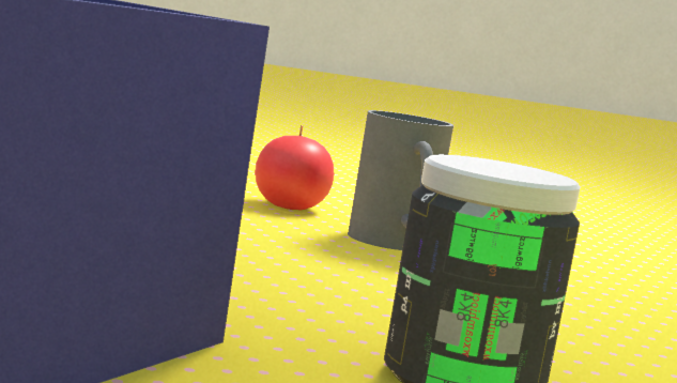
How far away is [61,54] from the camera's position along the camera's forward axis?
436 millimetres

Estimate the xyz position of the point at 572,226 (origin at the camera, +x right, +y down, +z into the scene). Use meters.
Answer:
(0.117, 0.017, 0.551)

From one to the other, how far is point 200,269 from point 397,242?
0.38 meters

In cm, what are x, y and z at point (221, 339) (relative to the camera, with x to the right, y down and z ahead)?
(-6.3, 7.9, 59.0)

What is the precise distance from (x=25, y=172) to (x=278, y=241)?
450mm

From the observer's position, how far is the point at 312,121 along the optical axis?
1.89m

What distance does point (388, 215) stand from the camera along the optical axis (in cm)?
90.9

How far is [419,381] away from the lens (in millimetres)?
554

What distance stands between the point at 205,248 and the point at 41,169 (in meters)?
0.13

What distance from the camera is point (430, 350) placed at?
1.803ft

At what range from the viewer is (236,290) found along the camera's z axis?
70.3 cm

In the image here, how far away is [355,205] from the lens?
931 mm

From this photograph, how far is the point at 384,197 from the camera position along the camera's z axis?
35.76 inches

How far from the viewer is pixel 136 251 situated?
506mm

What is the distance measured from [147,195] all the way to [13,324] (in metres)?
0.09

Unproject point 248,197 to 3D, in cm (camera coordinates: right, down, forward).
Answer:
(-8.6, 0.6, 104.8)
